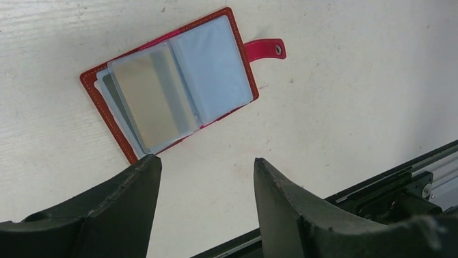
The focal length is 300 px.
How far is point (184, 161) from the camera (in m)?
0.33
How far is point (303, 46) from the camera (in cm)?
35.3
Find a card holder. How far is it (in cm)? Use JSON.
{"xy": [167, 87], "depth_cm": 29.0}
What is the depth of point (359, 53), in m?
0.40
